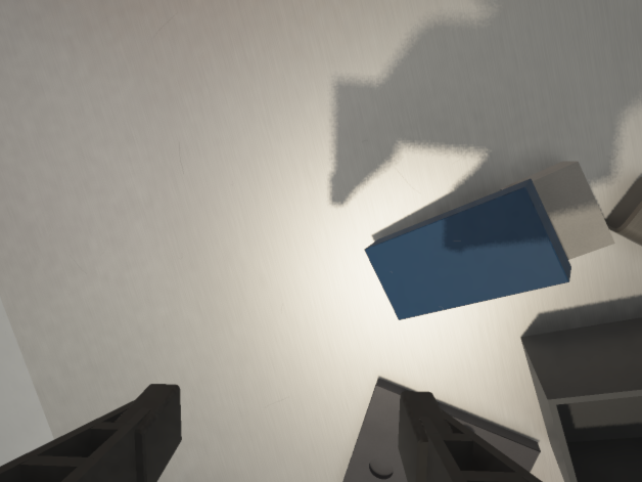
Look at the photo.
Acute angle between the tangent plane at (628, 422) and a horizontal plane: 0°
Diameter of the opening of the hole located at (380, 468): 17 mm
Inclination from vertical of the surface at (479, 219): 72°
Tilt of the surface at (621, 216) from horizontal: 90°
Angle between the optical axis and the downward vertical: 20°
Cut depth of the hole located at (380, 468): 4 mm
